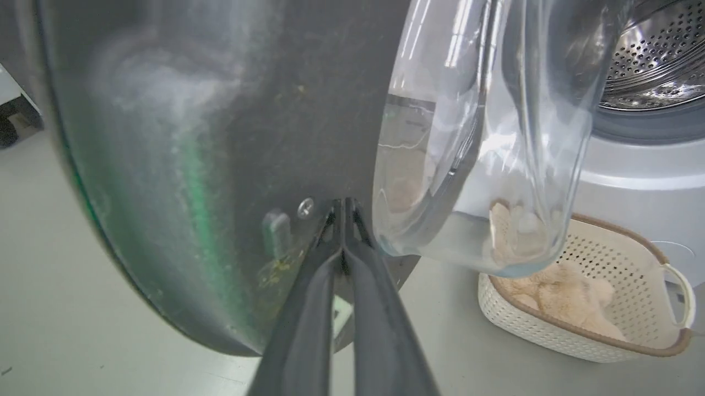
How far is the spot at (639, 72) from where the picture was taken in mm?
577 mm
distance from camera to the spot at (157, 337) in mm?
575 mm
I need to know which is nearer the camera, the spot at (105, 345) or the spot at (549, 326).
the spot at (549, 326)
